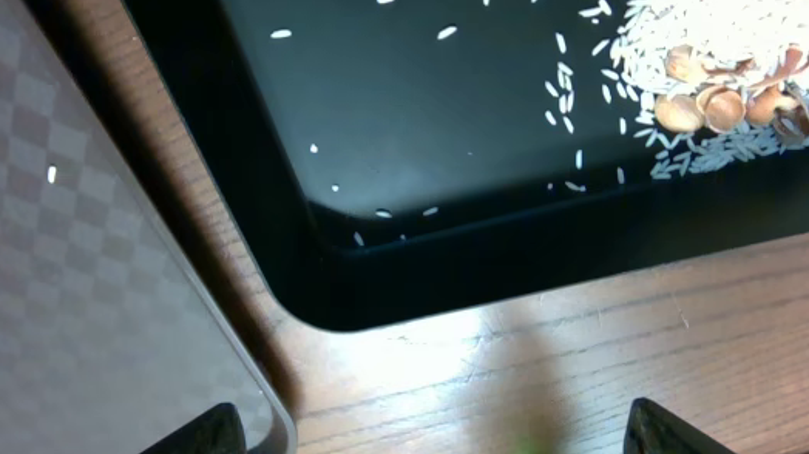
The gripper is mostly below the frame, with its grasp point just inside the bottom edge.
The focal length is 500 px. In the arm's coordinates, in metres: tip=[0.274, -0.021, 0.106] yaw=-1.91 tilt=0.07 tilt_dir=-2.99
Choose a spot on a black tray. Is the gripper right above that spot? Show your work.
Black tray: at (417, 108)
Spot straight below the gripper: (416, 208)
Gap right in the picture: about 0.000 m
Gap up in the picture: about 0.039 m
Picture right, in the arm's axes = (cos(yaw), sin(yaw)) = (cos(-1.91), sin(-1.91)) = (-0.333, -0.943)
Picture up, in the arm's axes = (-sin(yaw), cos(yaw)) = (0.943, -0.333)
Move = gap right * picture right + gap up * picture up = 0.000 * (-0.333, -0.943) + 0.039 * (0.943, -0.333) = (0.037, -0.013) m
New position = tip + move = (0.274, -0.021) + (0.037, -0.013) = (0.311, -0.034) m
Length of the move = sqrt(0.037^2 + (-0.013)^2) = 0.039 m
Lined up (within 0.02 m)? 0.039 >= 0.02, so no
